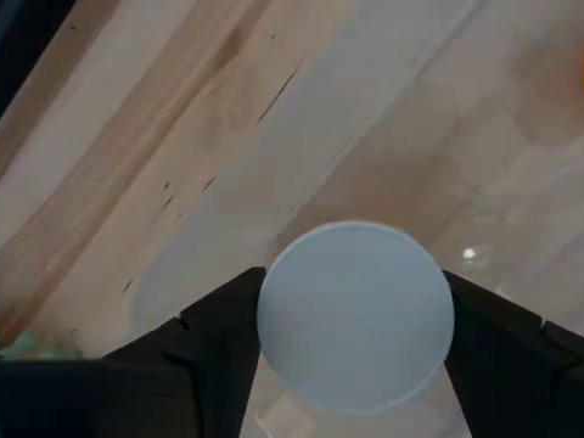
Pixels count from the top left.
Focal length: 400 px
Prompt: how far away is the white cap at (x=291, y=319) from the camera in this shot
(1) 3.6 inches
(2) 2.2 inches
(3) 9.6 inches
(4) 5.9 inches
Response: 1

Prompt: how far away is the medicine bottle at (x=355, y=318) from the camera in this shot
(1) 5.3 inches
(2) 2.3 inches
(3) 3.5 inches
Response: 3

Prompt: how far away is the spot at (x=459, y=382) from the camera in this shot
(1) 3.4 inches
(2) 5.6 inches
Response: 1

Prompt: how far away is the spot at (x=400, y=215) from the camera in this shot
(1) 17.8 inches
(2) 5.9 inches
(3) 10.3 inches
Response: 2

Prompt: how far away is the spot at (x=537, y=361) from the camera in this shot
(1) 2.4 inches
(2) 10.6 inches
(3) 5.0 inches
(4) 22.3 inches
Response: 1

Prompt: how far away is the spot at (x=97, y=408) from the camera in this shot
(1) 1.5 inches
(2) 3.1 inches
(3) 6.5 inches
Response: 1

